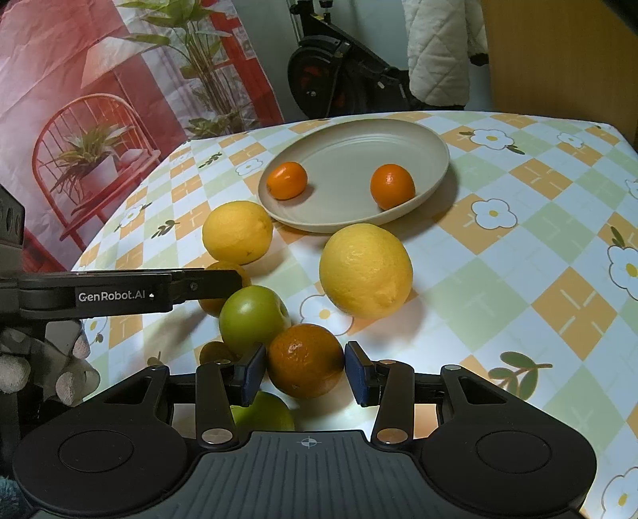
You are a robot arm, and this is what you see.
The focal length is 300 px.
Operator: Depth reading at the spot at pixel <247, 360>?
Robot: 0.112 m
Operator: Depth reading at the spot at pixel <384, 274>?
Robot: 0.156 m
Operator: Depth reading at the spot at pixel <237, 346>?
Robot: 0.156 m
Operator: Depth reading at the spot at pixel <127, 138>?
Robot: 0.781 m
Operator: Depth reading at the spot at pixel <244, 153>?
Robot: 0.438 m
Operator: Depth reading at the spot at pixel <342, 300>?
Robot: 0.171 m
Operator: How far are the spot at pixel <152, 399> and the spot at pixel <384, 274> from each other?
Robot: 0.126 m
